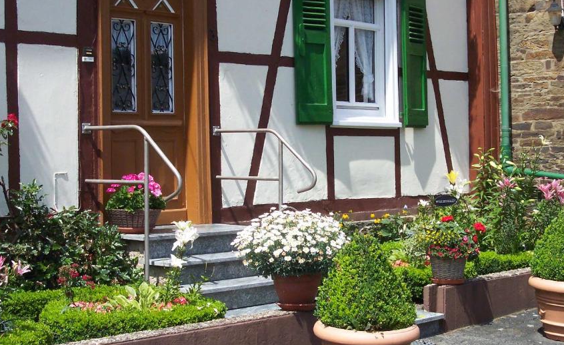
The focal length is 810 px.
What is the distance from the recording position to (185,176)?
7.85 m

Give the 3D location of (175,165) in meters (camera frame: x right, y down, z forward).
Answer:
(-1.03, -0.07, 7.78)

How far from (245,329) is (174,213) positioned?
272 centimetres

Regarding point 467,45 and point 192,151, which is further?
point 467,45

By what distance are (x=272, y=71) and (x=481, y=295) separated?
3.07 m

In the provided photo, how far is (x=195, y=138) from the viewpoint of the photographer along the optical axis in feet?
25.4

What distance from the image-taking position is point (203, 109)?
772cm

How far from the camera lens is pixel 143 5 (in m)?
7.56

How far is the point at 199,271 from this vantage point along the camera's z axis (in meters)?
6.48

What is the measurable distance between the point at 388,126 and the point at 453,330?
3.15m

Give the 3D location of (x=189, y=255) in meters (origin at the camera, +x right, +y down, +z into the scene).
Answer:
(-0.78, 0.69, 6.79)

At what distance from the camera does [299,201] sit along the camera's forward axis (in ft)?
28.0

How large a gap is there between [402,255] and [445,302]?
84 centimetres

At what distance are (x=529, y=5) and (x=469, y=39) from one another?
3.03ft

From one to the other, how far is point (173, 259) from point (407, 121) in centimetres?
491

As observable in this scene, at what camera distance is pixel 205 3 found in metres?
7.74

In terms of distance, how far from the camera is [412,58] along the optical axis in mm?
9659

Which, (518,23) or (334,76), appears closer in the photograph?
(334,76)

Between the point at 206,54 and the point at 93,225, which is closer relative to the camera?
the point at 93,225

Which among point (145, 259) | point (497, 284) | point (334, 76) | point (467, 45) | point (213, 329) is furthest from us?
point (467, 45)

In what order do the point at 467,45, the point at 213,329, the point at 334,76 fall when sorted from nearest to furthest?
the point at 213,329
the point at 334,76
the point at 467,45

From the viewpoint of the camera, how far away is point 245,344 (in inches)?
205

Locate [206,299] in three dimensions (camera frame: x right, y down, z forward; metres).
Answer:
(-0.51, 0.86, 5.47)
